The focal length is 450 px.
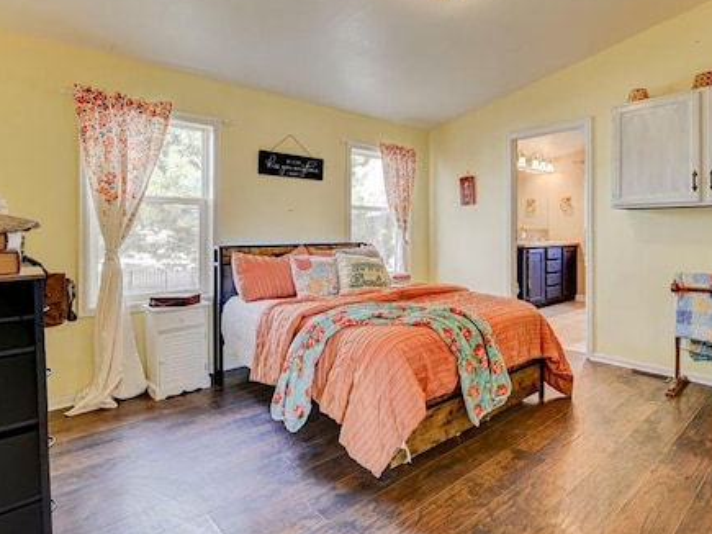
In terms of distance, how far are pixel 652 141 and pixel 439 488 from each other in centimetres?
288

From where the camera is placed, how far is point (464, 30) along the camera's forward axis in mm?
3144

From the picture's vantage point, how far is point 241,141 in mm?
3994

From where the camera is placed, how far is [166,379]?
343 cm

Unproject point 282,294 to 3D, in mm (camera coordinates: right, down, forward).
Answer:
(-556, 204, 3678)

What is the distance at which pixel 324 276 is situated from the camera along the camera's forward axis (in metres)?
3.71

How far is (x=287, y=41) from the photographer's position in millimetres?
3222

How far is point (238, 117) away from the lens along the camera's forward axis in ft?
13.0

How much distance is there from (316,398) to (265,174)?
232cm

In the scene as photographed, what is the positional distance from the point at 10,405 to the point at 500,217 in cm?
410

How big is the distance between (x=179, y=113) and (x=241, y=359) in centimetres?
195

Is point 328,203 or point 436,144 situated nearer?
point 328,203

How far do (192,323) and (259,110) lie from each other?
1907 mm

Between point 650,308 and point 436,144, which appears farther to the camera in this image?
point 436,144

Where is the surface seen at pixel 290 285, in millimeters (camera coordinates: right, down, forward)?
(-501, 142, 3732)

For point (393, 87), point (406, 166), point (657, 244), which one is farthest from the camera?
point (406, 166)

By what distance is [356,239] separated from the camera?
16.1ft

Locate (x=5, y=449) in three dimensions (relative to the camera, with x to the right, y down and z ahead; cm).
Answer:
(-113, 59, 168)

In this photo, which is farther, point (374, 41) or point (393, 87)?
point (393, 87)

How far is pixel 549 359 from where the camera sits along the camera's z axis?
2988mm

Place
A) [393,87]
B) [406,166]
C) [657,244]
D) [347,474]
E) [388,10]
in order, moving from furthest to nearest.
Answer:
[406,166] > [393,87] > [657,244] > [388,10] > [347,474]

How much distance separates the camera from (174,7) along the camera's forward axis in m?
2.80

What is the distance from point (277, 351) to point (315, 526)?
116 cm
